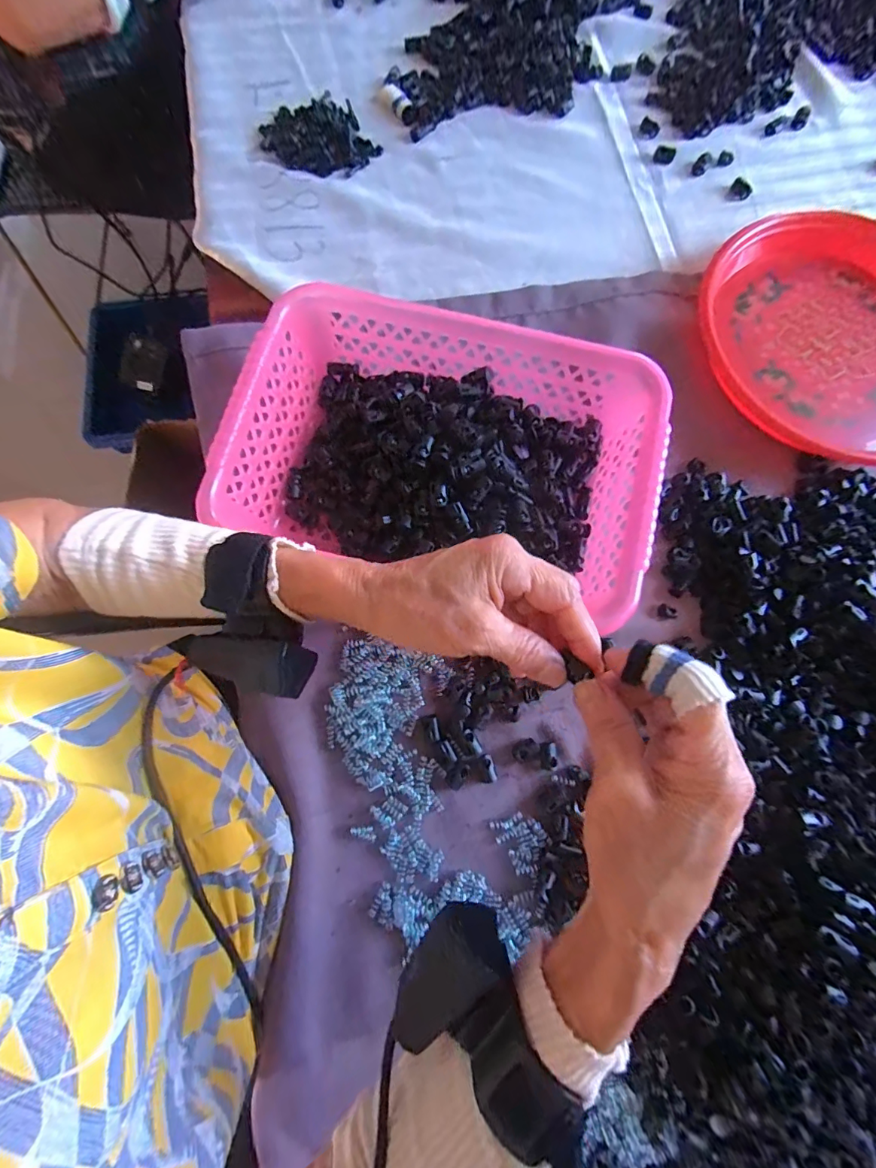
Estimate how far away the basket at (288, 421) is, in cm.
37.2
